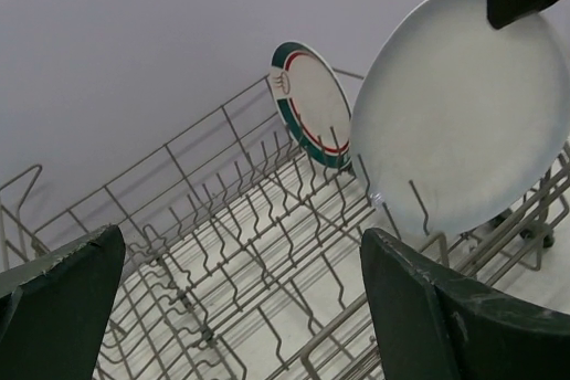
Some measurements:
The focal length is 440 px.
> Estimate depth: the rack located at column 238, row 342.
About 53.6 centimetres
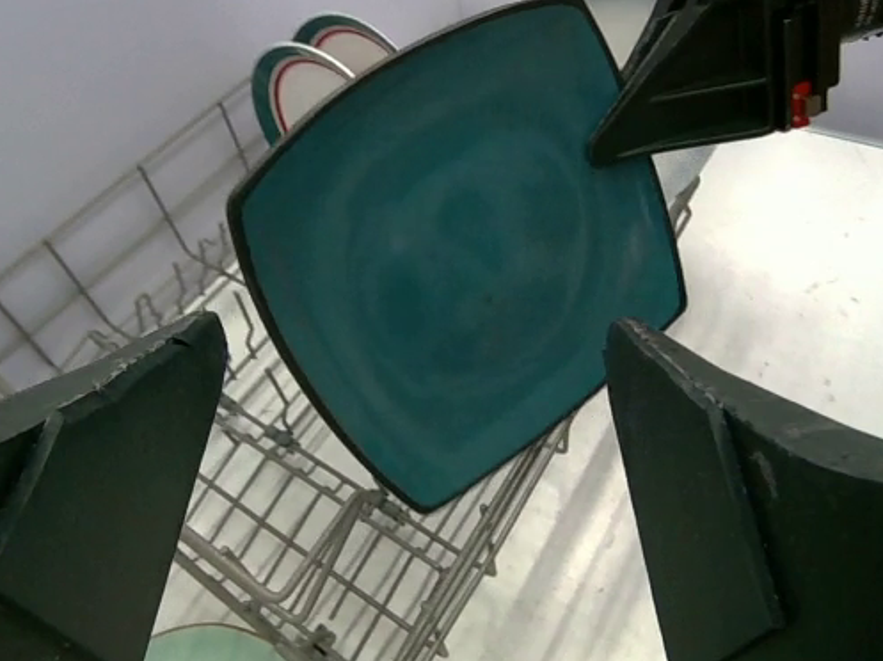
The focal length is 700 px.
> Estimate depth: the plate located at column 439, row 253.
About 29.2 centimetres
